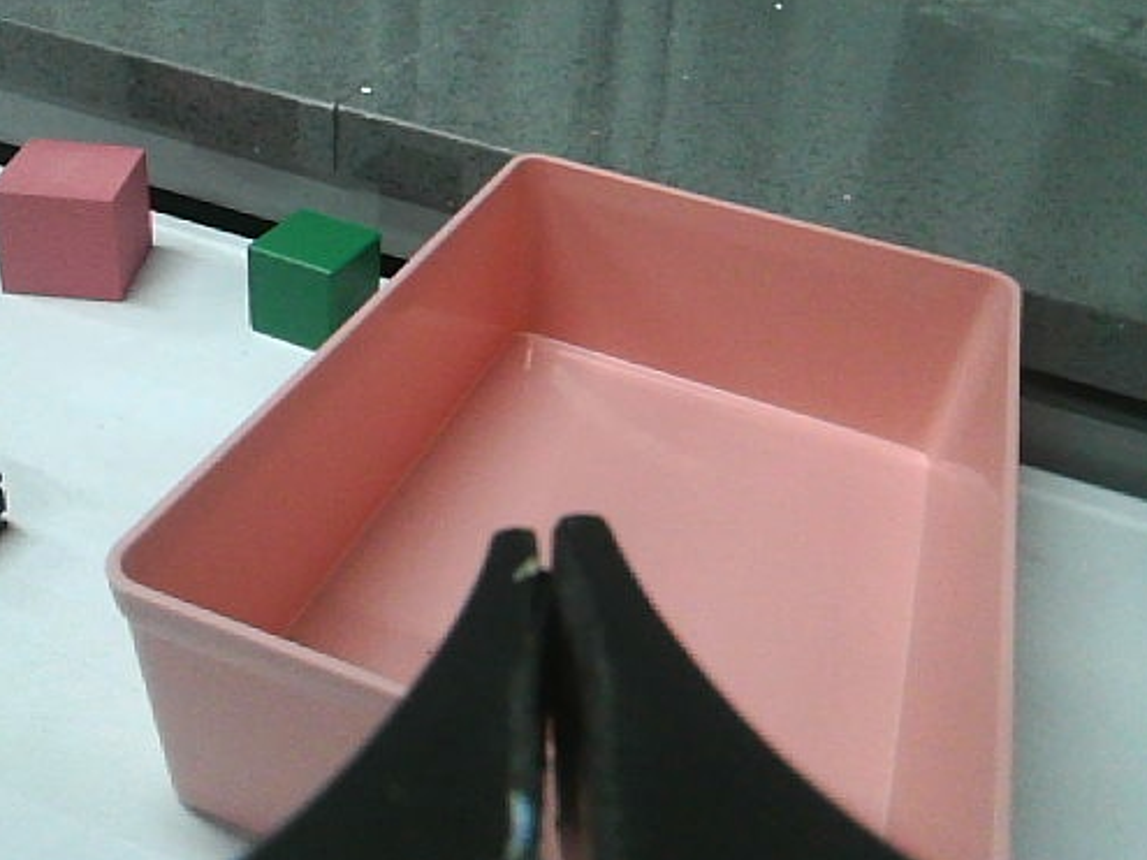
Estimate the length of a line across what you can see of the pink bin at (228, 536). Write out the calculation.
True size ≈ 25.8 cm
Edges: (182, 484), (1014, 534)
Size in the image = sqrt((1014 - 182)^2 + (534 - 484)^2) = 834 px
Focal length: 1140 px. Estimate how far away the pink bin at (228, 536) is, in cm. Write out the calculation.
Distance = focal length * true size / size in the image = 1140 * 25.8 / 834 = 35.3 cm
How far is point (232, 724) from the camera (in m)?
0.316
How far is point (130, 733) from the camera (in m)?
0.379
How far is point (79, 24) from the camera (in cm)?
64.9
